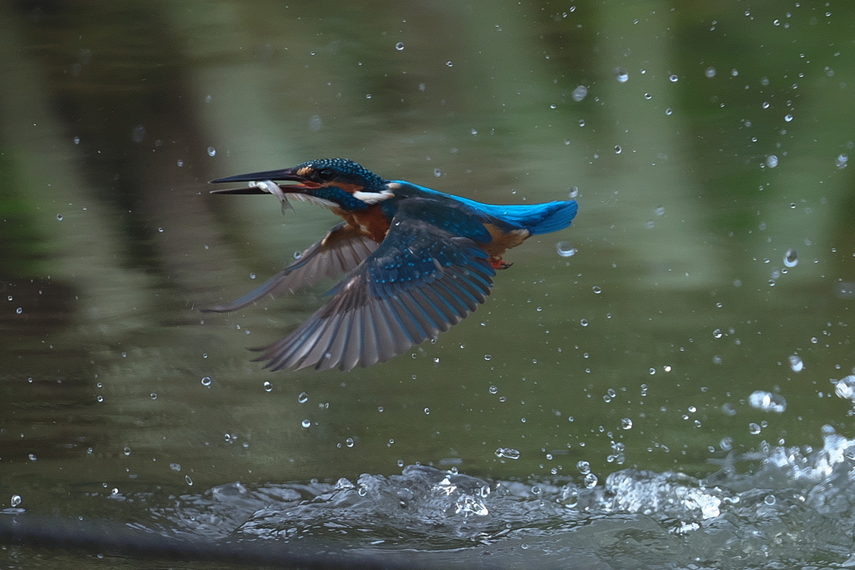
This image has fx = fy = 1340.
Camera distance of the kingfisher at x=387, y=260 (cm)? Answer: 59.6 centimetres
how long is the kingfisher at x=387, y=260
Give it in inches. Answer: 6.7 inches
